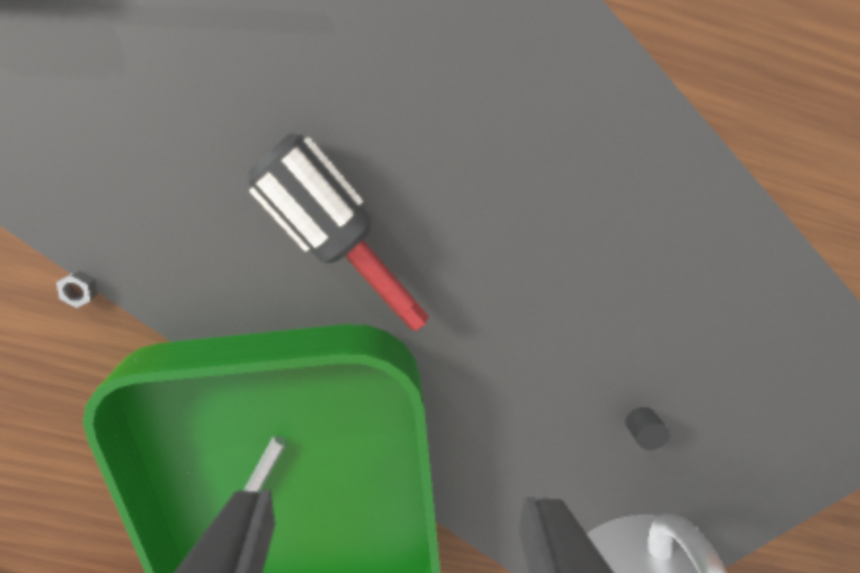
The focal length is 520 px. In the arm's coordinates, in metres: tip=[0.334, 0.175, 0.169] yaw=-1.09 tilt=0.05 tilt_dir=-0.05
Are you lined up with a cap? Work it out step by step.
Cap: at (648, 429)
Where the gripper would land: (390, 299)
Gap right in the image ≈ 0.117 m
Gap up in the image ≈ -0.059 m
Image right, in the arm's axes = (cos(yaw), sin(yaw)) = (cos(-1.09), sin(-1.09)) = (0.462, -0.887)
Image up, in the arm's axes = (-sin(yaw), cos(yaw)) = (0.887, 0.462)
Move = gap right × image right + gap up × image up = 0.117 × (0.462, -0.887) + (-0.059) × (0.887, 0.462) = (0.002, -0.131) m
Target = tip + move = (0.334, 0.175) + (0.002, -0.131) = (0.336, 0.044) m
Distance to move = √(0.002² + (-0.131)²) = 0.131 m
Lined up (within 0.02 m)? 0.131 ≥ 0.02, so no
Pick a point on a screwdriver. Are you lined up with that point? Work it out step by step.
Screwdriver: at (326, 217)
Where the gripper would land: (390, 299)
Gap right in the image ≈ -0.023 m
Gap up in the image ≈ 0.043 m
Image right, in the arm's axes = (cos(yaw), sin(yaw)) = (cos(-1.09), sin(-1.09)) = (0.462, -0.887)
Image up, in the arm's axes = (-sin(yaw), cos(yaw)) = (0.887, 0.462)
Move = gap right × image right + gap up × image up = -0.023 × (0.462, -0.887) + 0.043 × (0.887, 0.462) = (0.028, 0.040) m
Target = tip + move = (0.334, 0.175) + (0.028, 0.040) = (0.362, 0.215) m
Distance to move = √(0.028² + 0.040²) = 0.049 m
Lined up (within 0.02 m)? 0.049 ≥ 0.02, so no
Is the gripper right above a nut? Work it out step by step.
Nut: at (71, 293)
Where the gripper would land: (390, 299)
Gap right in the image ≈ -0.138 m
Gap up in the image ≈ 0.004 m
Image right, in the arm's axes = (cos(yaw), sin(yaw)) = (cos(-1.09), sin(-1.09)) = (0.462, -0.887)
Image up, in the arm's axes = (-sin(yaw), cos(yaw)) = (0.887, 0.462)
Move = gap right × image right + gap up × image up = -0.138 × (0.462, -0.887) + 0.004 × (0.887, 0.462) = (-0.060, 0.124) m
Target = tip + move = (0.334, 0.175) + (-0.060, 0.124) = (0.274, 0.299) m
Distance to move = √((-0.060)² + 0.124²) = 0.138 m
Lined up (within 0.02 m)? 0.138 ≥ 0.02, so no
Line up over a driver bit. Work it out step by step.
Driver bit: at (266, 464)
Where the gripper would land: (390, 299)
Gap right in the image ≈ -0.060 m
Gap up in the image ≈ -0.083 m
Image right, in the arm's axes = (cos(yaw), sin(yaw)) = (cos(-1.09), sin(-1.09)) = (0.462, -0.887)
Image up, in the arm's axes = (-sin(yaw), cos(yaw)) = (0.887, 0.462)
Move = gap right × image right + gap up × image up = -0.060 × (0.462, -0.887) + (-0.083) × (0.887, 0.462) = (-0.101, 0.015) m
Target = tip + move = (0.334, 0.175) + (-0.101, 0.015) = (0.233, 0.190) m
Distance to move = √((-0.101)² + 0.015²) = 0.102 m
Lined up already (within 0.02 m)? 0.102 ≥ 0.02, so no
